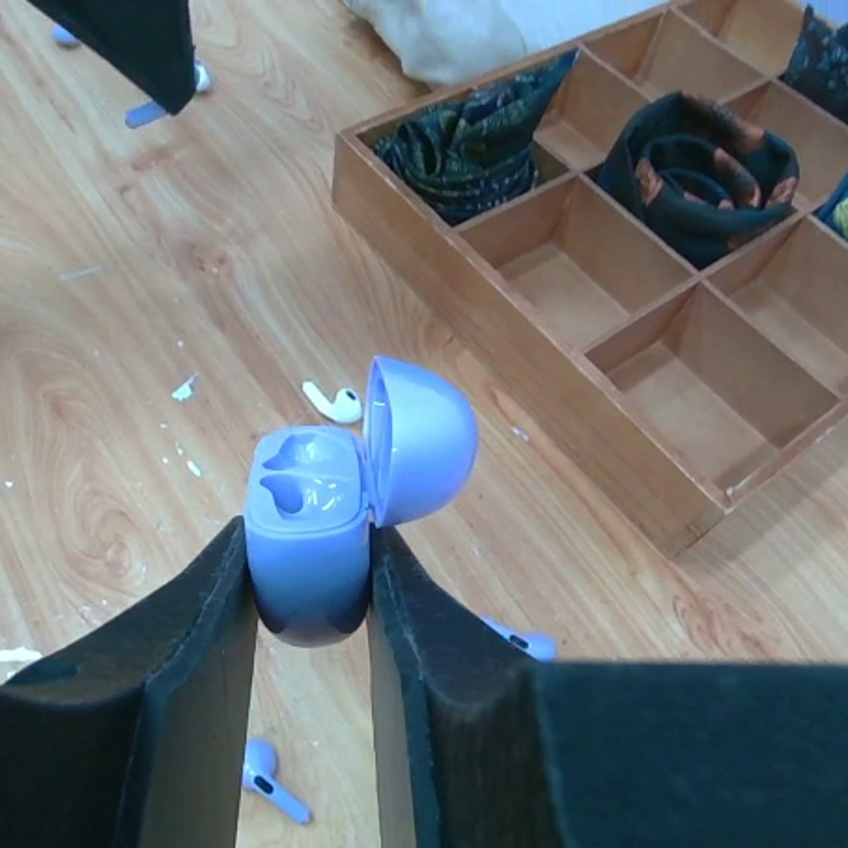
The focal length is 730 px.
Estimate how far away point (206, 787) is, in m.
0.086
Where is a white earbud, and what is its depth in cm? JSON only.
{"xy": [344, 409], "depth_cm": 33.7}
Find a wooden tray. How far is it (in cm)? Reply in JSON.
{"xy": [684, 381], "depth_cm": 36.3}
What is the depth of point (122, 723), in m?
0.054
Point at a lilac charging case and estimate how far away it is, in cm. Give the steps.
Location: (324, 484)
Endpoints: (256, 604), (430, 372)
Size in pixels = √((430 - 256)² + (604 - 372)²) = 290 px
True size ≈ 4.8 cm
Depth = focal length × true size / size in pixels = 730 × 4.8 / 290 = 12.1 cm
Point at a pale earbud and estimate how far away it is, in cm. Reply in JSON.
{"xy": [262, 783], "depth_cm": 24.9}
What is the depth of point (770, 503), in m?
0.336
